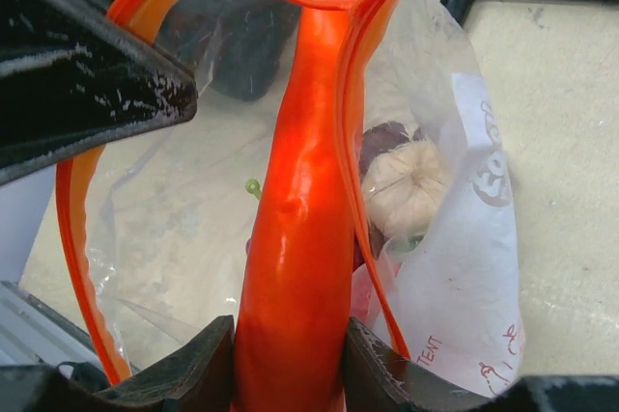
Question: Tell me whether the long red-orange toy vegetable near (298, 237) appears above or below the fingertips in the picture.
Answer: Above

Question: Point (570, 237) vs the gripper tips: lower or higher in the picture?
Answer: Higher

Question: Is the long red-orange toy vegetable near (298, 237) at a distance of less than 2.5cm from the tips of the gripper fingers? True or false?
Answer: False

